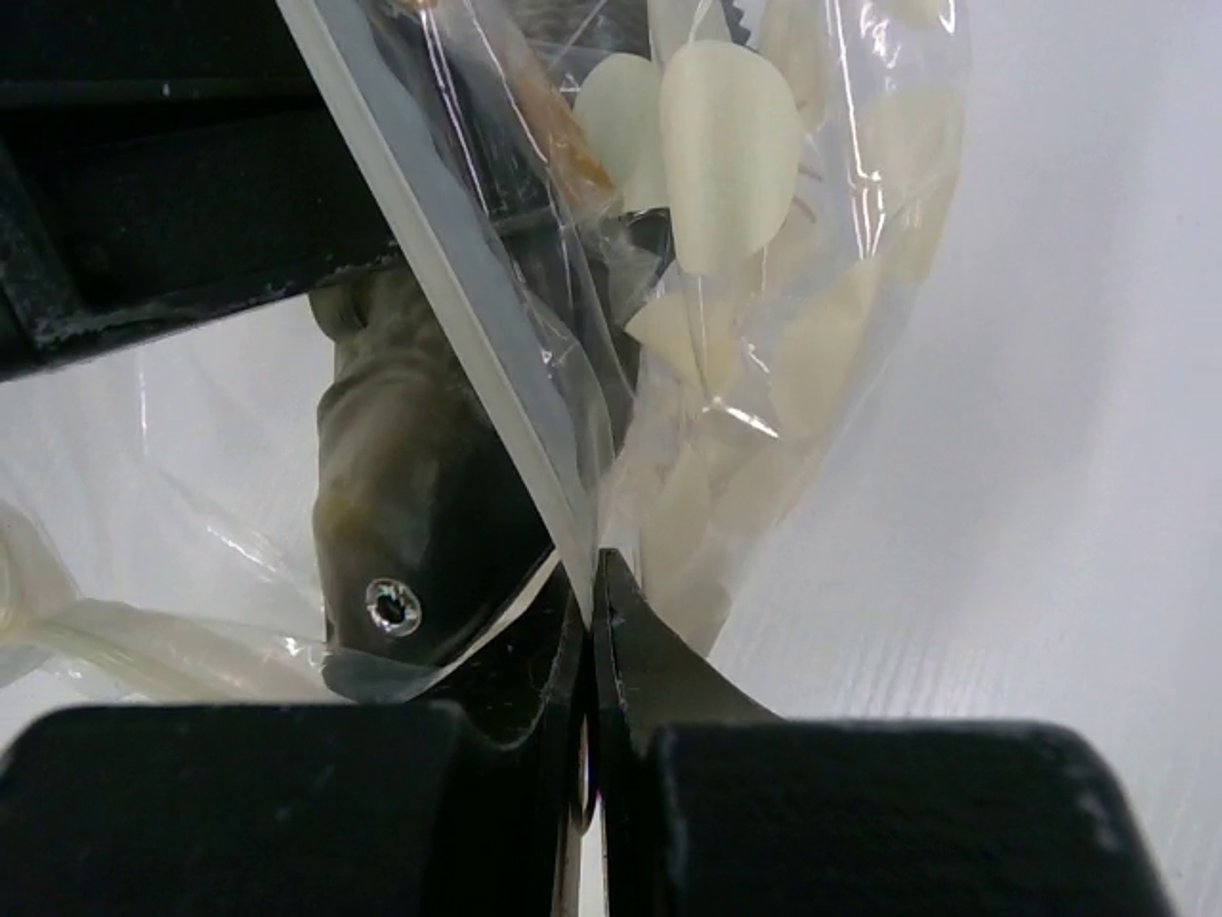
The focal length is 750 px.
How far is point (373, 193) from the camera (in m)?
0.10
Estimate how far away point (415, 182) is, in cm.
10.5
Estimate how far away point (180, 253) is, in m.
0.09
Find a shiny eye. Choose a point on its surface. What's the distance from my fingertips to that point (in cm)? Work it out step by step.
Where the fingertips would meet: pixel (592, 566), depth ≈ 14.9 cm
Shiny eye: pixel (392, 606), depth ≈ 12.3 cm
Ahead = object depth − fingertip depth = 12.3 − 14.9 = -2.6 cm
Right of the fingertips ≈ -3.2 cm
Down from the fingertips ≈ 0.3 cm
Straight-line distance = √(ahead² + right² + down²) = √((-2.6)² + (-3.2)² + 0.3²) = 4.1 cm
